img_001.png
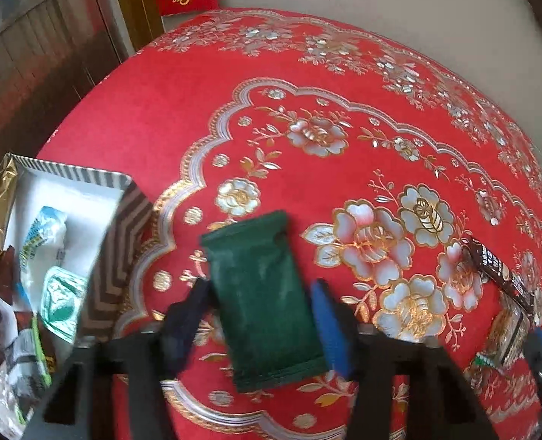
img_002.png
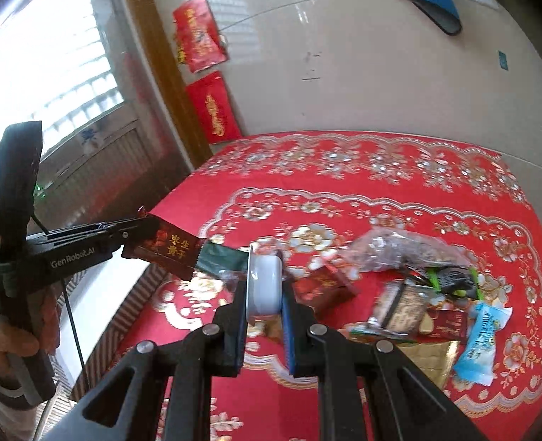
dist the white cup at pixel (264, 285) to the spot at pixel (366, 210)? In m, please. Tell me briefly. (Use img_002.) 0.237 metres or so.
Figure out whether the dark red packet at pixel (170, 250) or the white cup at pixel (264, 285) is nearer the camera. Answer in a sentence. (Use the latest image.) The white cup is closer.
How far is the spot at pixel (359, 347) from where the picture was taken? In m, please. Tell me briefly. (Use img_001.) 0.069 metres or so.
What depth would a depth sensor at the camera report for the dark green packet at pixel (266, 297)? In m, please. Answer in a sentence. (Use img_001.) It's 0.116 metres away.
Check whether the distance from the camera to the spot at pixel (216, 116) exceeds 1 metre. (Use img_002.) No
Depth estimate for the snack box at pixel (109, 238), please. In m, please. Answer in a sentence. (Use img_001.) The camera is 0.095 metres from the snack box at pixel (109, 238).
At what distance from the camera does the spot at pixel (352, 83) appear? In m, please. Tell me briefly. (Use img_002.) Around 0.452 metres.
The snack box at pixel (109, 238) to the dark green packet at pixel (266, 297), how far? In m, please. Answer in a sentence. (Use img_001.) They're about 0.087 metres apart.
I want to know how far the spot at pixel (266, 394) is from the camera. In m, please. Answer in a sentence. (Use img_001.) The spot at pixel (266, 394) sits about 0.100 metres away.
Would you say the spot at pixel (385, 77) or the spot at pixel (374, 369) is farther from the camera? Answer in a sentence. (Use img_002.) The spot at pixel (385, 77) is further.
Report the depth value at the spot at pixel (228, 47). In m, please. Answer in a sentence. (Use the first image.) The depth is 0.235 metres.
